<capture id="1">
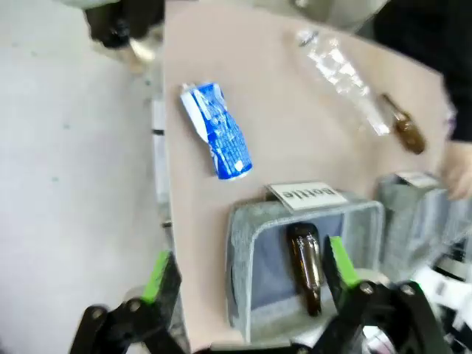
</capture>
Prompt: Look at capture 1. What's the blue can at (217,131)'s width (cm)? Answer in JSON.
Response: {"estimate_cm": 4.9}

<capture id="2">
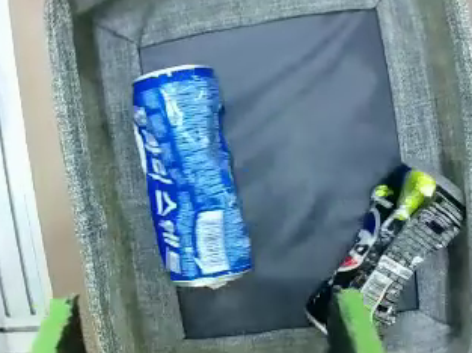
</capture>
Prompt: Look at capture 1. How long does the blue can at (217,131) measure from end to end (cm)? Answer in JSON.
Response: {"estimate_cm": 13.1}

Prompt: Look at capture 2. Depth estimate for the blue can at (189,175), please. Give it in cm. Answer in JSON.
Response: {"estimate_cm": 31.2}

